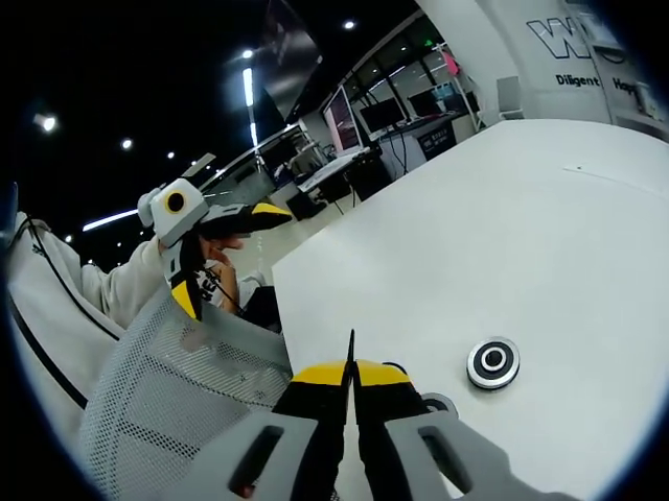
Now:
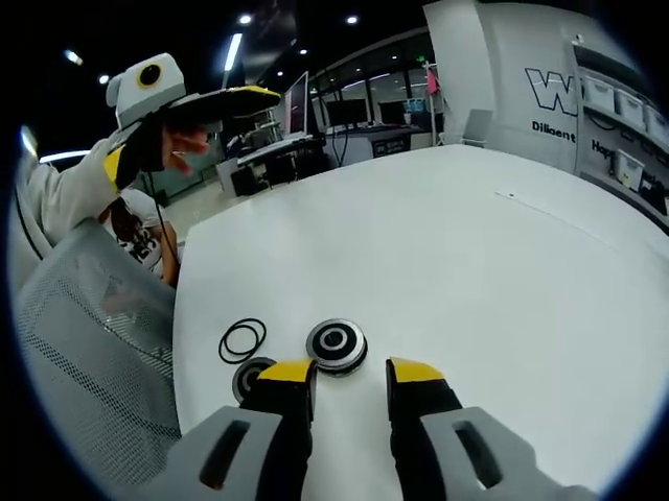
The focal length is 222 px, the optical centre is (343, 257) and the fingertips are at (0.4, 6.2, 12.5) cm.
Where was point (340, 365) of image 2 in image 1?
[500, 382]
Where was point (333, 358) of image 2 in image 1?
[494, 378]
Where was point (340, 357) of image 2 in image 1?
[498, 376]
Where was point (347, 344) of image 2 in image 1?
[505, 364]
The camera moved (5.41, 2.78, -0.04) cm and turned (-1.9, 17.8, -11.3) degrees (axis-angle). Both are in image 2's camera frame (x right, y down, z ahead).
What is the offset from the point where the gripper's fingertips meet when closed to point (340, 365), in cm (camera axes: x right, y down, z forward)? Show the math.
In image 1: (500, 382)
Lens distortion: too large to triangulate
Depth by eye: about 13.0 cm
Right of the camera: about -0.2 cm
Down from the camera: about 6.9 cm
From the fingertips = (right, down, depth) - fingertips = (-0.2, 6.9, 13.0) - (0.4, 6.2, 12.5) = (-0.6, 0.7, 0.5) cm
Would closing now pinch that exact spot? yes
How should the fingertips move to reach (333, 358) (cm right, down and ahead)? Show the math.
In image 1: (494, 378)
Lens distortion: too large to triangulate
Depth by eye: about 13.4 cm
Right of the camera: about -0.6 cm
Down from the camera: about 6.6 cm
From the fingertips = (right, down, depth) - fingertips = (-0.6, 6.6, 13.4) - (0.4, 6.2, 12.5) = (-1.0, 0.4, 0.9) cm
Would closing now pinch that exact spot? maybe
